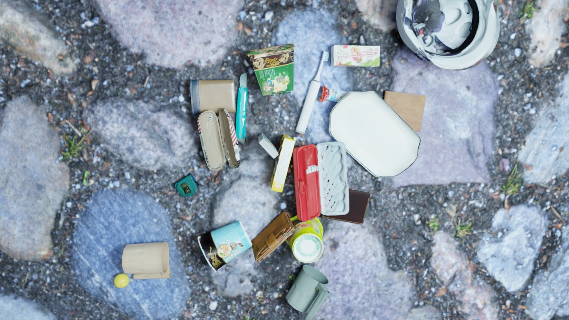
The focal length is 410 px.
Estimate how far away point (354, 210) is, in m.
1.124
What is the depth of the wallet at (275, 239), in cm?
108.6
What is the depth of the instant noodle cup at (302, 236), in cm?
108.9
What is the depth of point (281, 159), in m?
1.050
